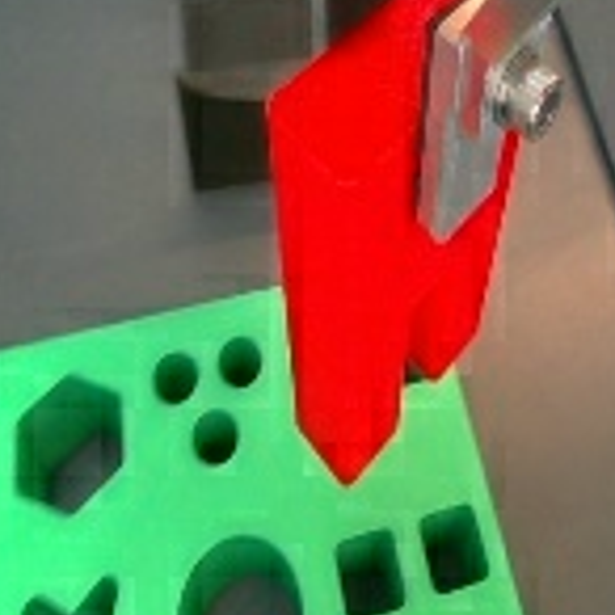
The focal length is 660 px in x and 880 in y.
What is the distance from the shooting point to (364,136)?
0.417ft

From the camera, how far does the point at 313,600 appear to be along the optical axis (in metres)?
0.287

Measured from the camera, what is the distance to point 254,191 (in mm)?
439

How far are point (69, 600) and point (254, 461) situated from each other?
0.290ft

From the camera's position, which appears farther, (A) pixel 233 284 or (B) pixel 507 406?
(A) pixel 233 284

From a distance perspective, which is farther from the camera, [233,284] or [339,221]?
[233,284]

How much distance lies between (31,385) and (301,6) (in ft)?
0.886

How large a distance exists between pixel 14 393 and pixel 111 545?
77 millimetres

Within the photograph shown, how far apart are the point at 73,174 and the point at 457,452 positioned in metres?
0.287

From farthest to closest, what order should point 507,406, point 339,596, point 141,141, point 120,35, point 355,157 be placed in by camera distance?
point 120,35, point 141,141, point 507,406, point 339,596, point 355,157

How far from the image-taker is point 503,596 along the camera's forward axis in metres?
0.286

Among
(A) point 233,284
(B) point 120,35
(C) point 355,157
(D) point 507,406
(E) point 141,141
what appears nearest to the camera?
(C) point 355,157

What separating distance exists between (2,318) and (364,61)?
1.093 feet

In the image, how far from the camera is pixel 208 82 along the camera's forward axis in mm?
470

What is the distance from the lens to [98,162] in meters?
0.450

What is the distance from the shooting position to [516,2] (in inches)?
4.10

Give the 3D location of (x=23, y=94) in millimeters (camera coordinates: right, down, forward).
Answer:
(-199, -113, 473)

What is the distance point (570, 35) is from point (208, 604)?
402mm

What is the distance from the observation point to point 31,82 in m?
0.479

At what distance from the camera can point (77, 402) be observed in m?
0.345

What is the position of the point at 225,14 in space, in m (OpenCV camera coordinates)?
(-0.058, -0.156, 0.467)

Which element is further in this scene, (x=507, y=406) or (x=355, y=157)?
(x=507, y=406)

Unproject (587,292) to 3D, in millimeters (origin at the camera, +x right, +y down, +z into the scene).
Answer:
(178, -7, 405)
